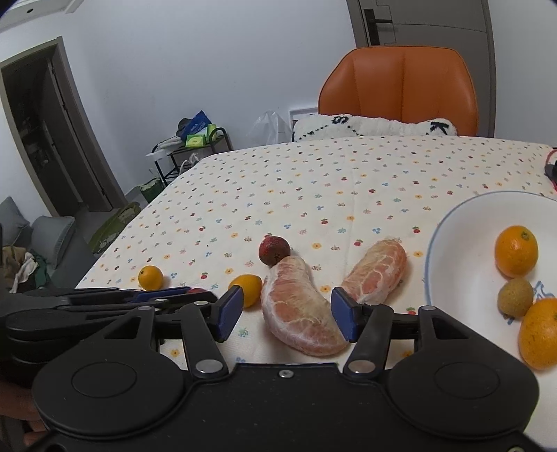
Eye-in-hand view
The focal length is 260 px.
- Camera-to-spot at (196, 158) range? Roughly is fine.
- Its depth is about 176 cm.
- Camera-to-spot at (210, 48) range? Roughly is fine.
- Its depth is about 142 cm.
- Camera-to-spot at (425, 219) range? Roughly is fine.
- Its depth is about 22 cm.
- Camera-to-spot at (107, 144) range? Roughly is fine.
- Its depth is about 212 cm.
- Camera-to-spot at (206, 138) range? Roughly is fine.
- Its depth is about 171 cm.
